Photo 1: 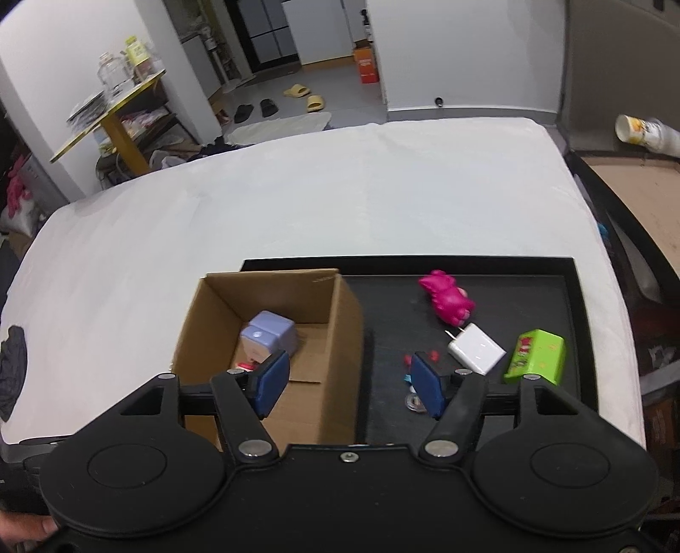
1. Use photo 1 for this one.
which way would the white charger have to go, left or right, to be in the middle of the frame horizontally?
Left
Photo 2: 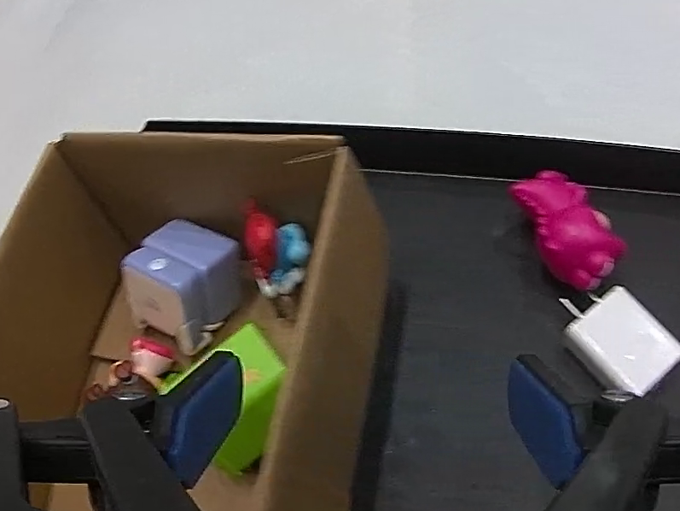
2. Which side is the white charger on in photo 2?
Right
